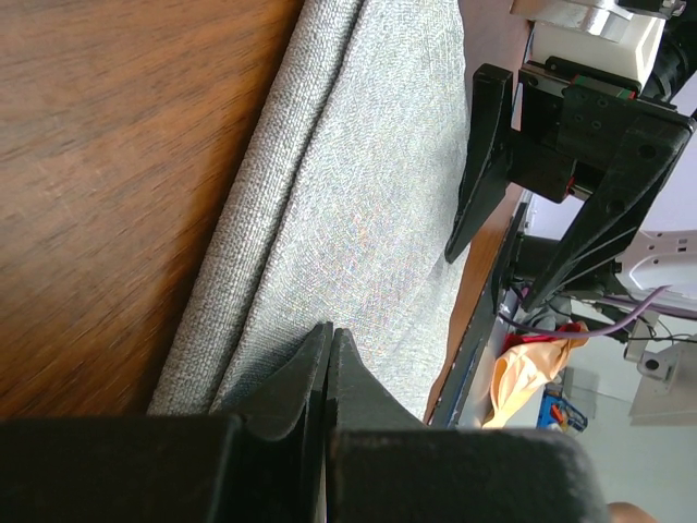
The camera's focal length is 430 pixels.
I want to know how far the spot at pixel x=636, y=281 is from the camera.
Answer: Around 50 centimetres.
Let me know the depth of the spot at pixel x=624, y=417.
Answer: Around 283 centimetres.
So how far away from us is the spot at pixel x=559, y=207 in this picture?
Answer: Around 84 centimetres.
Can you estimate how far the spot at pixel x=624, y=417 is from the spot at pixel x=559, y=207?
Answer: Around 269 centimetres.
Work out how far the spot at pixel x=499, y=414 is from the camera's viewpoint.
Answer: Around 82 centimetres.
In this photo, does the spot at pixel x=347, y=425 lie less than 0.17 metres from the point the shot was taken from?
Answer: Yes.
